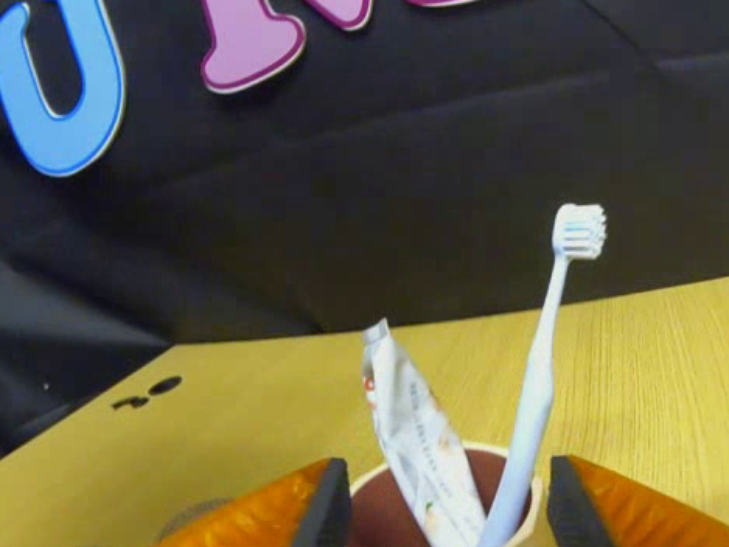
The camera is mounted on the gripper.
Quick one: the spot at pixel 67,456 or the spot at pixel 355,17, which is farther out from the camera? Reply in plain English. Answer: That's the spot at pixel 67,456.
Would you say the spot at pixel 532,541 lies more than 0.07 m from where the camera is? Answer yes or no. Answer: yes
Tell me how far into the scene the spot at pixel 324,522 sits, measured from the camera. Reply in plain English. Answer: Approximately 0.109 m.
